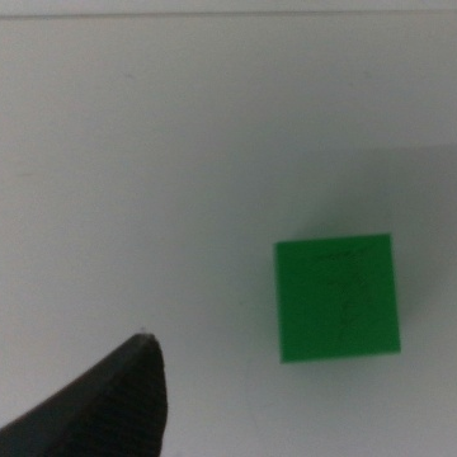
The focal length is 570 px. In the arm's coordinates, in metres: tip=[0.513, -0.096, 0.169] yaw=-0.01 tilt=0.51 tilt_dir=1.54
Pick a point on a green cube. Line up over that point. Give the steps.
Green cube: pixel (335, 298)
Where the gripper would land: (320, 350)
Error right in the picture ≈ 0.006 m
Error up in the picture ≈ 0.021 m
Picture right, in the arm's axes = (cos(yaw), sin(yaw)) = (cos(-0.01), sin(-0.01)) = (1.000, -0.010)
Picture up, in the arm's axes = (-sin(yaw), cos(yaw)) = (0.010, 1.000)
Move = error right × picture right + error up × picture up = 0.006 × (1.000, -0.010) + 0.021 × (0.010, 1.000) = (0.006, 0.021) m
Goal = tip + move = (0.513, -0.096) + (0.006, 0.021) = (0.519, -0.075) m
Length of the move = √(0.006² + 0.021²) = 0.022 m
Lined up to begin with (within 0.02 m)? 0.022 ≥ 0.02, so no
